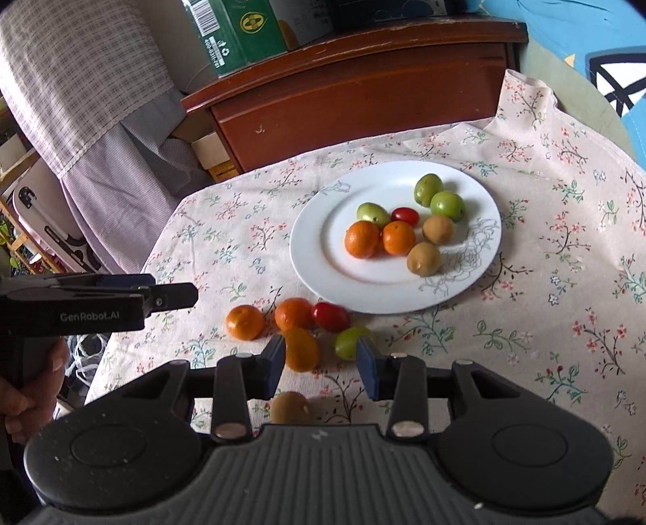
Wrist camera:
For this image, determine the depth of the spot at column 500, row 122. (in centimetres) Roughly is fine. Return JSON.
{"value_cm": 33}
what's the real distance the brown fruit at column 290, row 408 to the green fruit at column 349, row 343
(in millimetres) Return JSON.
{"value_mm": 61}
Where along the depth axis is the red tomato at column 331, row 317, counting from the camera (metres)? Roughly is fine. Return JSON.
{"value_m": 0.22}
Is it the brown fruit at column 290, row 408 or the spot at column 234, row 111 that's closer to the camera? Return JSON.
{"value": "brown fruit at column 290, row 408"}
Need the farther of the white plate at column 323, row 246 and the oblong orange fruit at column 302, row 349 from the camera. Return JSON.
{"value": "white plate"}
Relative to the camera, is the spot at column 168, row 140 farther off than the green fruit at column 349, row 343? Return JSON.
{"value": true}
